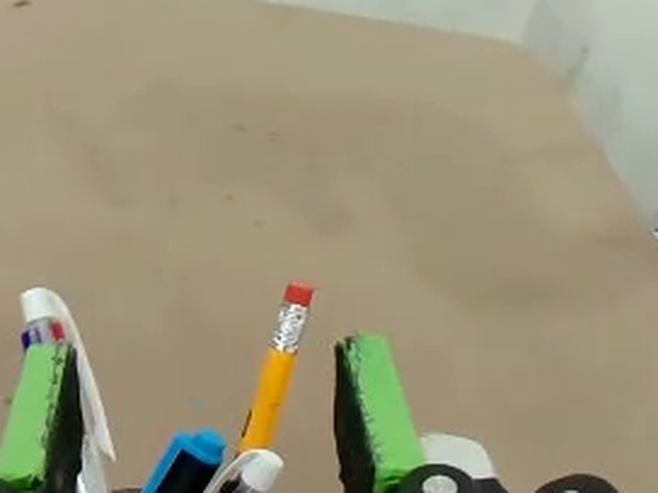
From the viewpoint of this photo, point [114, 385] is 37 centimeters away.
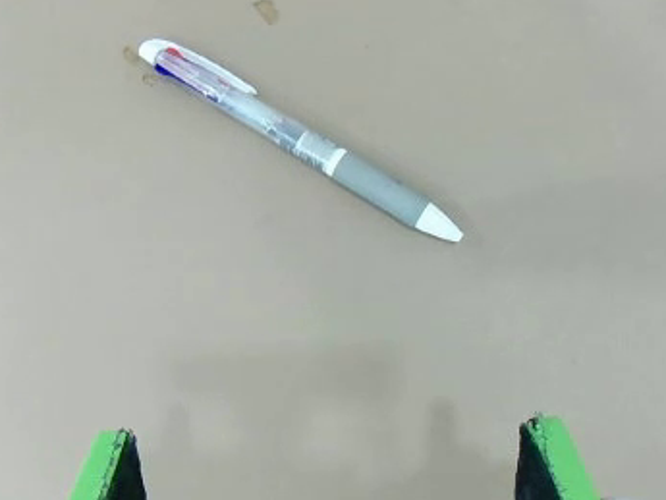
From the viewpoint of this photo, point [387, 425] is 24 centimeters away.
